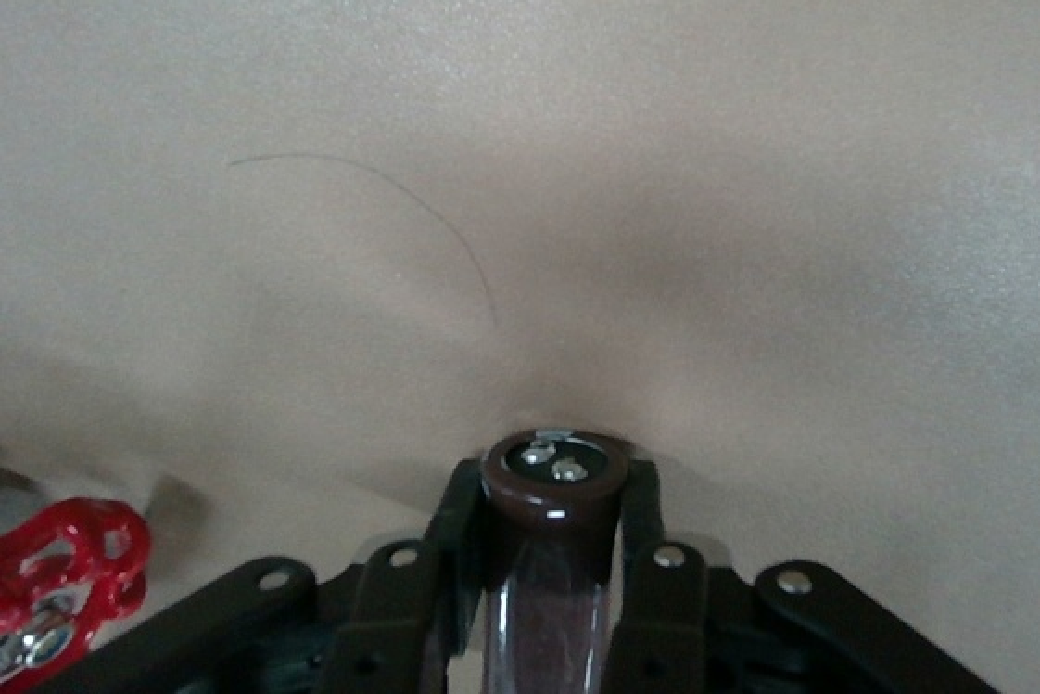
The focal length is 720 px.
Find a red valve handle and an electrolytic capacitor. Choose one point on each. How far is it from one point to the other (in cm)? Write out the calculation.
Red valve handle: at (65, 592), depth ≈ 13.9 cm
Electrolytic capacitor: at (555, 546), depth ≈ 13.6 cm
Gap across the image ≈ 9.6 cm
Depth gap = 13.9 − 13.6 = 0.3 cm
Total distance = √(gap across the image² + depth gap²) = √(9.6² + 0.3²) = 9.6 cm
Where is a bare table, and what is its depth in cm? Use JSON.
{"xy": [742, 82], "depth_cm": 14.6}
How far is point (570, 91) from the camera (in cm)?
14.7
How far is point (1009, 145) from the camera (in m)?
0.15
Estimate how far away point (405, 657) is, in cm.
8.7
